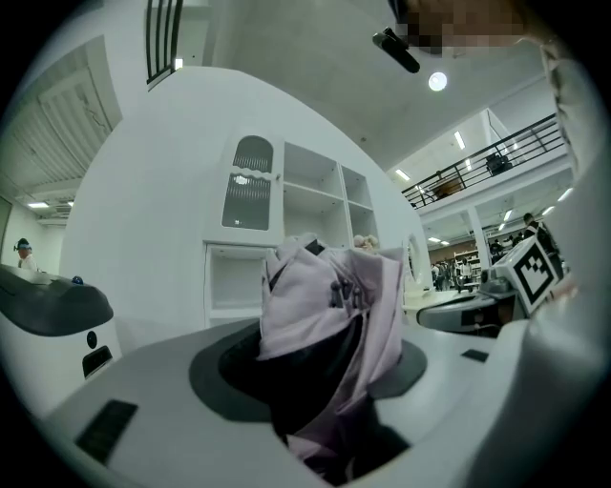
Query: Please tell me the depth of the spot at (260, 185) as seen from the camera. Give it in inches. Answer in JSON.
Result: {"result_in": 20.3}
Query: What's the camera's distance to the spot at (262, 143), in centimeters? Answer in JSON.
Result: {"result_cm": 56.9}
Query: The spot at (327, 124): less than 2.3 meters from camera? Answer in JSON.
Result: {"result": true}
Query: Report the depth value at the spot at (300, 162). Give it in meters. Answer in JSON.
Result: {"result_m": 0.777}
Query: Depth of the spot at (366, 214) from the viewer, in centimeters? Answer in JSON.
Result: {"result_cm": 87.8}
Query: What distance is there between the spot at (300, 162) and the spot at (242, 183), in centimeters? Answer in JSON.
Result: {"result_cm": 44.1}
